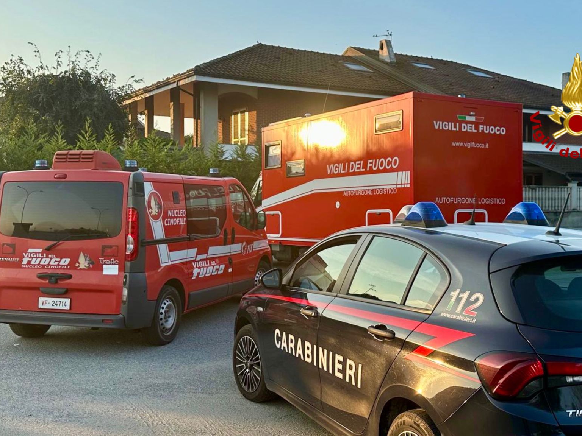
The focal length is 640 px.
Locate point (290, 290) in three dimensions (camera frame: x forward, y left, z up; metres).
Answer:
(4.54, 0.00, -0.51)

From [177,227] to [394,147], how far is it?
12.3 ft

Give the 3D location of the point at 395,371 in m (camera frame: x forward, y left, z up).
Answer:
(3.11, -0.51, -0.75)

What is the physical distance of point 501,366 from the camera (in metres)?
2.55

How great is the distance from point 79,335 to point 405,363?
5.61m

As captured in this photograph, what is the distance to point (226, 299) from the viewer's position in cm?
917

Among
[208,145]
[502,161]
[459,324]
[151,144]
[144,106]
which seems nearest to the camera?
[459,324]

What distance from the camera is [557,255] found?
287cm

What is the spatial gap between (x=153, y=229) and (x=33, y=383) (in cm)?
193

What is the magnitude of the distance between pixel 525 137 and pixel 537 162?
4.45 m

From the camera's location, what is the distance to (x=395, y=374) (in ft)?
10.2

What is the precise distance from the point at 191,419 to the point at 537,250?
2.90m

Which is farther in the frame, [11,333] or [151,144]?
[151,144]

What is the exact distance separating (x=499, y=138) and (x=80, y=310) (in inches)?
258

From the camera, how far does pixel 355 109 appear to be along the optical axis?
34.2ft

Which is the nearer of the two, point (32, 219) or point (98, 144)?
point (32, 219)

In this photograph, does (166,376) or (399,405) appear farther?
(166,376)

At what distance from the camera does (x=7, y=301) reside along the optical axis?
6876mm

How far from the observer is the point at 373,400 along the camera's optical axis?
3.31m

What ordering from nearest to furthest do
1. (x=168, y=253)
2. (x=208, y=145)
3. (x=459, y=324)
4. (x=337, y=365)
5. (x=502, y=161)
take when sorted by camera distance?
(x=459, y=324) → (x=337, y=365) → (x=168, y=253) → (x=502, y=161) → (x=208, y=145)

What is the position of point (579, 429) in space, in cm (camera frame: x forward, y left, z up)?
(245, -113, -83)

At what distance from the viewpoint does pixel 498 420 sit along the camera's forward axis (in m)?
2.51

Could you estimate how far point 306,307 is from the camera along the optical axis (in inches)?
164
